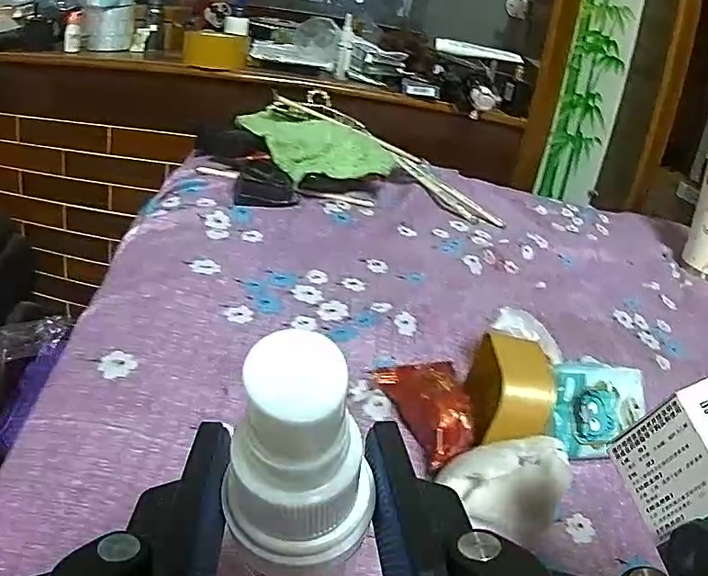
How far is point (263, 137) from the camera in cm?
61.0

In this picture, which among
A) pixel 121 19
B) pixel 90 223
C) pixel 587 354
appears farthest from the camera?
pixel 90 223

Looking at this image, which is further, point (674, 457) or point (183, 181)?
point (183, 181)

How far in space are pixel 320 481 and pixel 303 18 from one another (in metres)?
1.021

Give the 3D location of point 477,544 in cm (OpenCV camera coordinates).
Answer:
(2.0, 3.9, 7.9)

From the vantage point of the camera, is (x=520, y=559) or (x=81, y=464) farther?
(x=81, y=464)

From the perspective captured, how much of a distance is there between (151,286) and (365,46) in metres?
0.681

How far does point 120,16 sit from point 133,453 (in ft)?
2.833

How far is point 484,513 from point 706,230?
0.645 metres

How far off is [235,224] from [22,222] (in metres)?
0.696

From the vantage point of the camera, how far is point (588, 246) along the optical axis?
0.683 meters

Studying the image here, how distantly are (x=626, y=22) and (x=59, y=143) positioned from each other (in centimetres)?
112.0

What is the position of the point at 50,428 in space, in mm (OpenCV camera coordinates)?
(-154, 73, 254)

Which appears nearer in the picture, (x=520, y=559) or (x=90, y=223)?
(x=520, y=559)

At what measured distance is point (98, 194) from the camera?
90.8 cm

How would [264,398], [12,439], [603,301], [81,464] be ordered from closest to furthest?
1. [264,398]
2. [81,464]
3. [603,301]
4. [12,439]

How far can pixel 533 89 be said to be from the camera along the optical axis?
2.980 feet

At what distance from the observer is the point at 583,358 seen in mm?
433

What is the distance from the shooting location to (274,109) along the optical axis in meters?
0.661

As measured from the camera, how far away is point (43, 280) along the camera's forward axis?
1002 millimetres

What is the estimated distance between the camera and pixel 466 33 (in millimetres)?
986

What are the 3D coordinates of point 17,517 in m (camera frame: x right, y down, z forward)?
(-0.145, 0.102, 0.201)

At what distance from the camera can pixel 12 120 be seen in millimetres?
855
